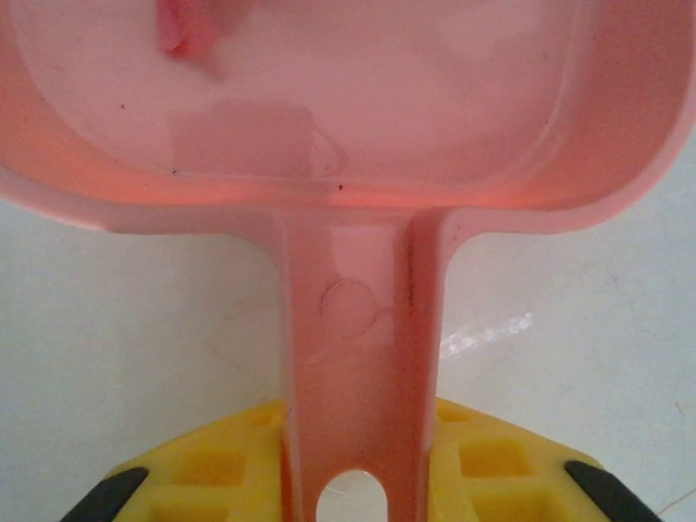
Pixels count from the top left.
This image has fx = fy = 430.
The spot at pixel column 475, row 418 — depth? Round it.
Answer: 8 centimeters
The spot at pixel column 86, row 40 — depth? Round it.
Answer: 8 centimeters
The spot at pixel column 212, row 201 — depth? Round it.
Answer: 9 centimeters
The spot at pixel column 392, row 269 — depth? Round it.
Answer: 7 centimeters
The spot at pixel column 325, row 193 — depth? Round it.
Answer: 10 centimeters
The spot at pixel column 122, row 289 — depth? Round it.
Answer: 9 centimeters
